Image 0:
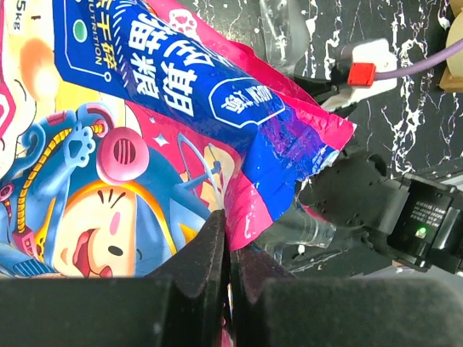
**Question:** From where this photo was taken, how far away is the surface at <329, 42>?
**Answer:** 18.3 inches.

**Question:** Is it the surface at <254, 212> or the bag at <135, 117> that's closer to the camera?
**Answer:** I'd say the surface at <254, 212>.

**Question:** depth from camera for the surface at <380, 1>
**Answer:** It's about 18.8 inches away.

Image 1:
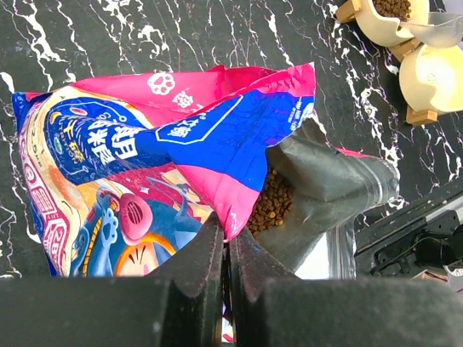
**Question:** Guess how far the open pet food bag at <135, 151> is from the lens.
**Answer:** Close to 6.3 inches.

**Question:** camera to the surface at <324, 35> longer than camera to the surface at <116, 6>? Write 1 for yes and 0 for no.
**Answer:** 1

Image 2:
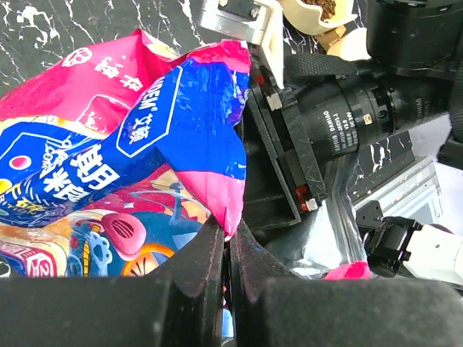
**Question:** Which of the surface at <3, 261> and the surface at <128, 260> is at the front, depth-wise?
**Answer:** That would be the surface at <128, 260>.

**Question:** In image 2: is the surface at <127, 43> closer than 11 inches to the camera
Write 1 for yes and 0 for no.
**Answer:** 1

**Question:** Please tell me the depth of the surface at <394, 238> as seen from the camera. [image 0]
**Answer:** Estimated at 12.4 inches.

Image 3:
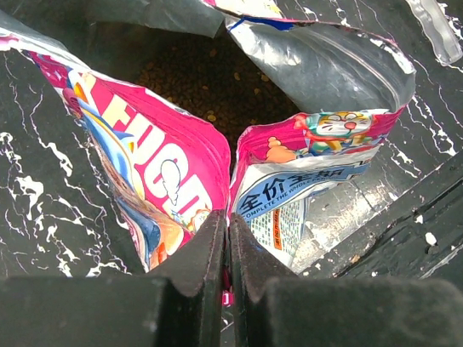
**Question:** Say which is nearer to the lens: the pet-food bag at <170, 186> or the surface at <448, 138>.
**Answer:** Should be the pet-food bag at <170, 186>.

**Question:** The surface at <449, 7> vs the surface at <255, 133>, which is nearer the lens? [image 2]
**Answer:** I'd say the surface at <449, 7>.

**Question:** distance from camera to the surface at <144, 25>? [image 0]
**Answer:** Roughly 5.2 inches from the viewpoint.

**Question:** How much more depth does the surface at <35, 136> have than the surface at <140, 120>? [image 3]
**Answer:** Depth difference is 11.8 inches.

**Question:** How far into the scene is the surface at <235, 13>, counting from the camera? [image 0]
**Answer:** It's about 16.2 inches away.

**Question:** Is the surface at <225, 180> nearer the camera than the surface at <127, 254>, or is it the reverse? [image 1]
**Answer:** I'd say the surface at <225, 180>.

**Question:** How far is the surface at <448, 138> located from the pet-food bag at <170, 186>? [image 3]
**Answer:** About 17.8 inches.

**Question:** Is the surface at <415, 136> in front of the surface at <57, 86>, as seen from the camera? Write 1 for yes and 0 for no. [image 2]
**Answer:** 0

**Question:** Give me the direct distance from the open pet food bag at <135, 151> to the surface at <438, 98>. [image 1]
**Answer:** Estimated: 22.1 inches.

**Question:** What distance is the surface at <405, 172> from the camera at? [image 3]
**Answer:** The camera is 17.6 inches from the surface at <405, 172>.

